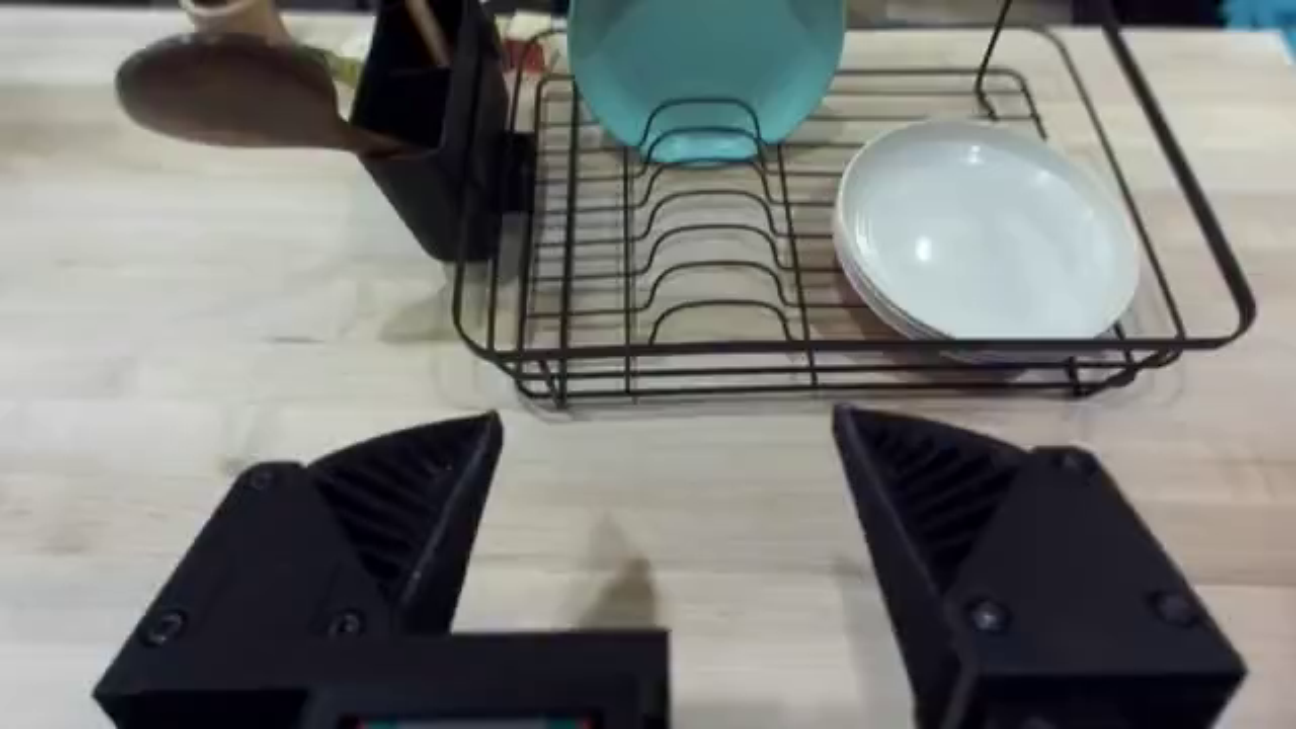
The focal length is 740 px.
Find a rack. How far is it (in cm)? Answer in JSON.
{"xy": [811, 304], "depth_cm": 47.6}
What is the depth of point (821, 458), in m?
0.43
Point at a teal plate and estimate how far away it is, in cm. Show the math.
Pixel: (699, 63)
Endpoints: (576, 83), (831, 83)
Apparent span = 831 − 576 = 255 px
Real span ≈ 17.0 cm
Depth = focal length × real span / apparent span = 740 × 17.0 / 255 = 49.3 cm
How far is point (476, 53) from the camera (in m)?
0.45
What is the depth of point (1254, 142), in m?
0.55
